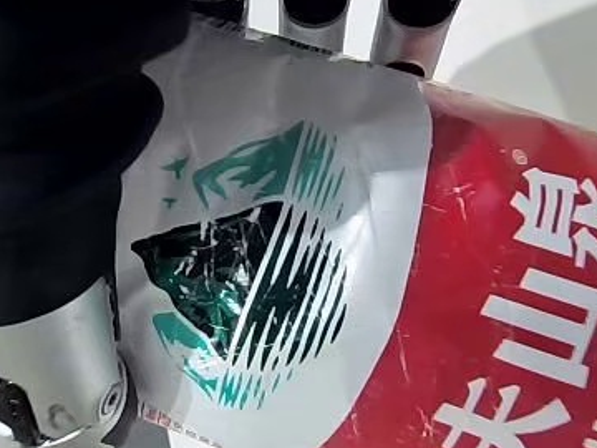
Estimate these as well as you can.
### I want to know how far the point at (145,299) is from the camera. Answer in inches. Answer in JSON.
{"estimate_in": 3.0}

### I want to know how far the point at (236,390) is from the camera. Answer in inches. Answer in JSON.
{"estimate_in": 3.1}

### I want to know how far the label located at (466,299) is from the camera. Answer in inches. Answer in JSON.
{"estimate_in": 3.0}

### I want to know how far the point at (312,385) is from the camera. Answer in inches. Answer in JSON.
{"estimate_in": 3.1}

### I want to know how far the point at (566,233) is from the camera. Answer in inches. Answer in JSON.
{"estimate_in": 3.1}

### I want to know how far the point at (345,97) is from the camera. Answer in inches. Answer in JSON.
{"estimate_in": 3.3}

